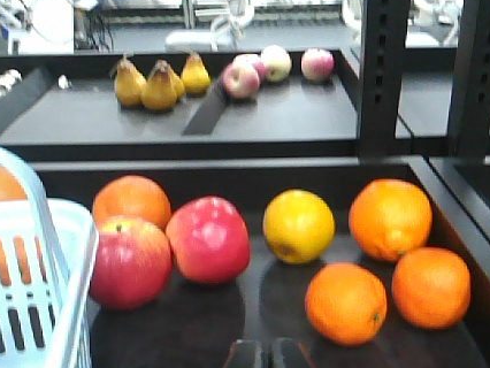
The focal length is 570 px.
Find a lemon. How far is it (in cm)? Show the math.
Position in the image: (299, 224)
Opposite edges: (272, 200), (323, 251)
Span in the image = √((323 - 272)² + (251 - 200)²) = 72 px
Real span ≈ 8.3 cm
Distance = focal length · real span / span in the image = 570 · 8.3 / 72 = 65.7 cm
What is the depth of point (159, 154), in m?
0.873
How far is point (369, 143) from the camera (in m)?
0.789
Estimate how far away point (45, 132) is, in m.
1.122
